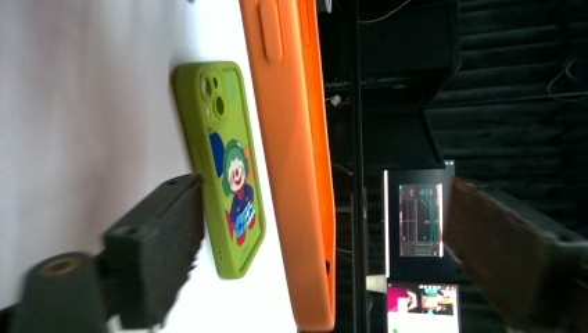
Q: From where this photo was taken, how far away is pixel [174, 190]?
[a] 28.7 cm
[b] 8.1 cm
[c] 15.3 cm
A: b
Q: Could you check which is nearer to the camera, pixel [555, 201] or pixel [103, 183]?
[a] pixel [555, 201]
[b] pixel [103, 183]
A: b
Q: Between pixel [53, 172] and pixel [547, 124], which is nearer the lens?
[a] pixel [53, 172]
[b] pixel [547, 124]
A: a
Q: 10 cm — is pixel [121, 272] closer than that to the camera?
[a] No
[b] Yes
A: b
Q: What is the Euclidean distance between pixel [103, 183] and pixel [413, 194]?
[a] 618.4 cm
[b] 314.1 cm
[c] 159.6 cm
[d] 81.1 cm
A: c
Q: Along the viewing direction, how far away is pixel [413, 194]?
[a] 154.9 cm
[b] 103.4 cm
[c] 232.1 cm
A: a
